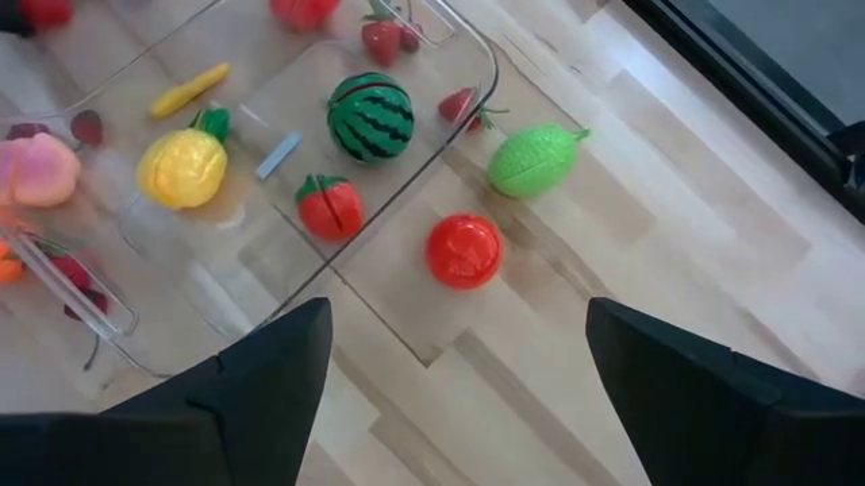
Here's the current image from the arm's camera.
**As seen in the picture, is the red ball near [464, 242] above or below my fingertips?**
In the picture, the red ball near [464, 242] is above the fingertips.

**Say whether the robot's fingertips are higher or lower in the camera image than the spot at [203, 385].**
In the camera image, the robot's fingertips appear higher than the spot at [203, 385].

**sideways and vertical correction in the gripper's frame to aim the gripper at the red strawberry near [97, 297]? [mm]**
To line the gripper up with the red strawberry near [97, 297] in its own frame, it should move 242 millimeters to the left and 88 millimeters down.

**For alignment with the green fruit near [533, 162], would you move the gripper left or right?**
It's right for the green fruit near [533, 162].

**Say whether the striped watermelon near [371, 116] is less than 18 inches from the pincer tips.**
yep

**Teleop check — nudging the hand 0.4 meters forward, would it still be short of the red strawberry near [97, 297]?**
nope

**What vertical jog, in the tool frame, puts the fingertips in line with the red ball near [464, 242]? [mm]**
The gripper's vertical error to the red ball near [464, 242], expressed in its own frame, is 50 millimeters down.

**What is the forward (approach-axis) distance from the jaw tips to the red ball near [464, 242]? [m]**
About 0.182 meters.

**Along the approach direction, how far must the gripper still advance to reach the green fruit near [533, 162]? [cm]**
21.7 centimeters along the approach axis.

